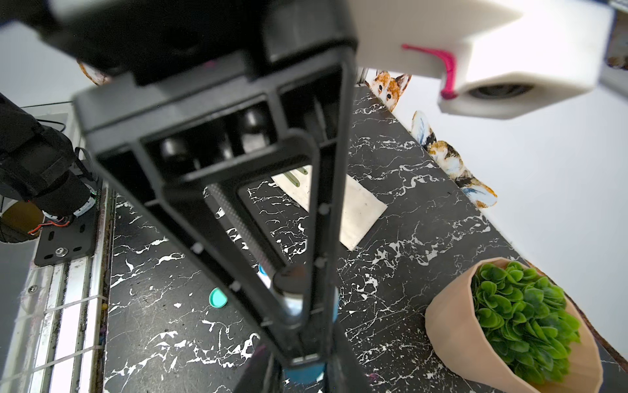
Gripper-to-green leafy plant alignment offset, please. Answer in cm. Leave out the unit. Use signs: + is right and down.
(24.5, 13.6)

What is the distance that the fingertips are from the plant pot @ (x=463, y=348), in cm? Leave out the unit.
26.5

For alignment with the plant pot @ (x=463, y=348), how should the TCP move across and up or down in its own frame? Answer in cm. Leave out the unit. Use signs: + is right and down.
(18.2, 16.9)

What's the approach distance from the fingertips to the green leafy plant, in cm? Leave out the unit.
9.7

